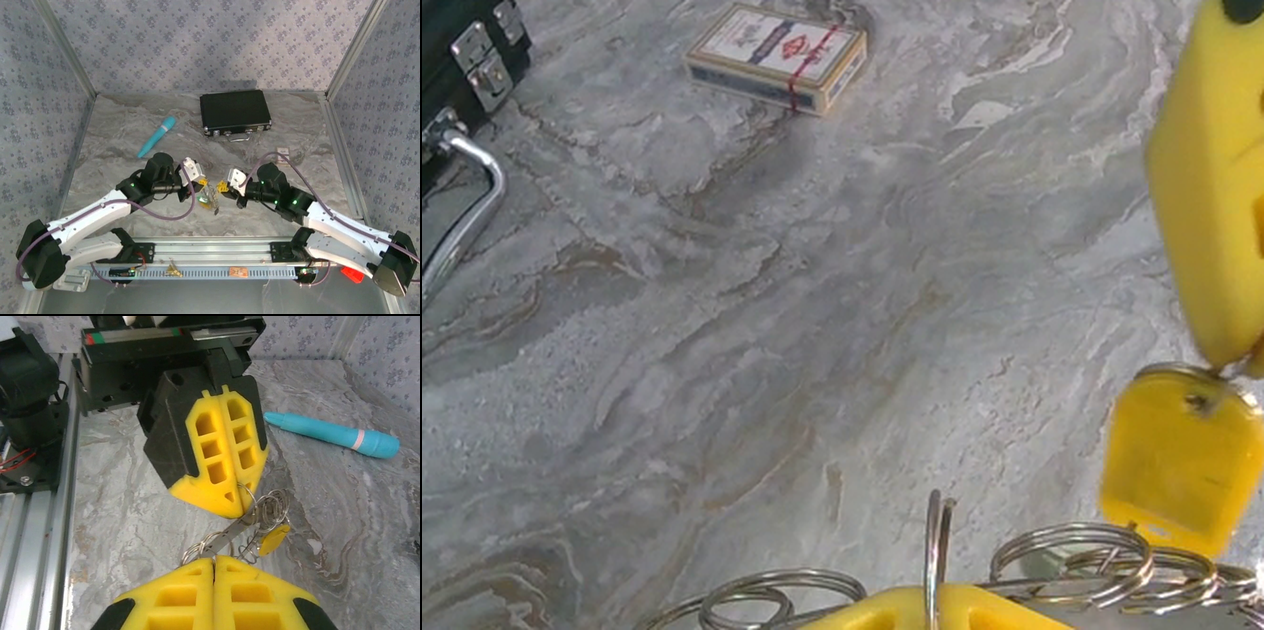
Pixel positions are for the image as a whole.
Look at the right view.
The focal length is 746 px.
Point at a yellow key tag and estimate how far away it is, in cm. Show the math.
Pixel: (1181, 463)
Edges: (1109, 421), (1254, 493)
Size in the image = sqrt((1254 - 1109)^2 + (493 - 421)^2) = 162 px
Physical size: about 2.2 cm
Depth = focal length * physical size / size in the image = 746 * 2.2 / 162 = 10.1 cm
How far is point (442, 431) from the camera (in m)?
0.302
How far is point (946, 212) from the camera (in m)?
0.374
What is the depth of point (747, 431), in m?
0.303
